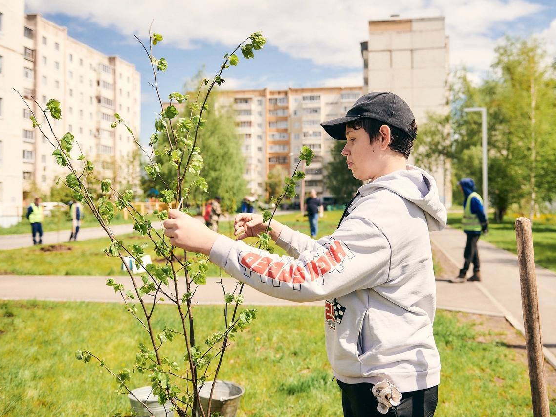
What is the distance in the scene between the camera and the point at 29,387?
4.57 metres

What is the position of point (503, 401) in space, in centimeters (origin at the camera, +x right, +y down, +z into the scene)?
(209, 179, 456)

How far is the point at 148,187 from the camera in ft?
153

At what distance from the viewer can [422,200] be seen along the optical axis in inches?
77.5

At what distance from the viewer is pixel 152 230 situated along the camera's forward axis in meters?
2.46

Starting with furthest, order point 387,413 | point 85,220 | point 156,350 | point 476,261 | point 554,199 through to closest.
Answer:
point 85,220 → point 554,199 → point 476,261 → point 156,350 → point 387,413

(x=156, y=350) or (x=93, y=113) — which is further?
(x=93, y=113)

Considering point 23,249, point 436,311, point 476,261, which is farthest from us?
point 23,249

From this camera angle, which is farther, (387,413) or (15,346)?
(15,346)

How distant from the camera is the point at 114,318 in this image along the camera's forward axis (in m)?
7.08

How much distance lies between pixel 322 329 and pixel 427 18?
63080 millimetres

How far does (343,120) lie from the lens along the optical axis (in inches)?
81.7

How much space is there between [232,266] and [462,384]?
3980 mm

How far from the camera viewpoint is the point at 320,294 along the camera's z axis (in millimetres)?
1751

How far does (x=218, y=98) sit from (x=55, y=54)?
41820 millimetres

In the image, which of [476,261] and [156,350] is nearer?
[156,350]

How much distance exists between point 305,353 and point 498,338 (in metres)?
2.74

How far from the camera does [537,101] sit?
31096mm

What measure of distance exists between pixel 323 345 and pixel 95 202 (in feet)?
13.2

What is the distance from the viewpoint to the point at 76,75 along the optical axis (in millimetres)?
74002

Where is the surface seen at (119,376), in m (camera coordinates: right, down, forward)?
(-0.85, 0.90, 2.67)

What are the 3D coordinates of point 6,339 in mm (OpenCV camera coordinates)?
(-3257, 1565, 5993)

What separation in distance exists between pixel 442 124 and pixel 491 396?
37.9 m
